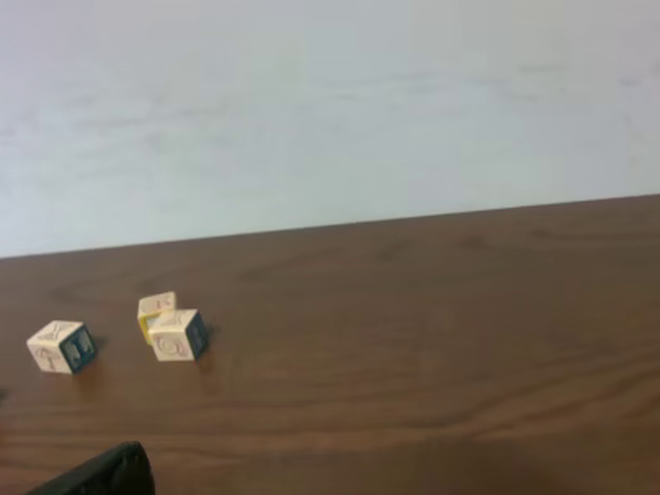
Q: How wide is the cube at pixel x=177, y=327 where the fingers would close on it? In m, please. Just the number.
A: 0.04
Q: need distance the block at pixel x=61, y=345 to the cube at pixel x=177, y=327
In m, please. Just the number.
A: 0.09
